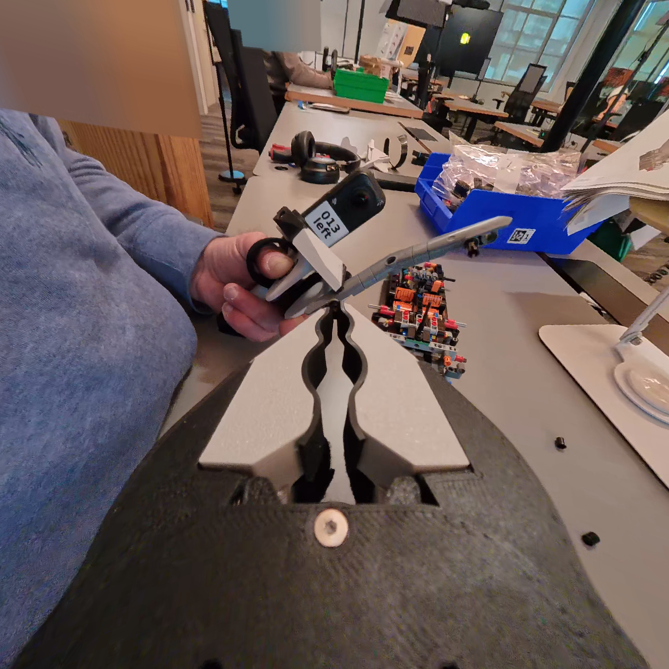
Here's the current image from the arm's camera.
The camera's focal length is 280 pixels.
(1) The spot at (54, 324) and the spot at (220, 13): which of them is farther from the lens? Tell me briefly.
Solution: The spot at (220, 13), by depth.
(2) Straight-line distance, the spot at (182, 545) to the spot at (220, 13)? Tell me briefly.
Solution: 93.9 inches
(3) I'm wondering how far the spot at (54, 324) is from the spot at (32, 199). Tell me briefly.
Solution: Estimated: 2.9 inches.
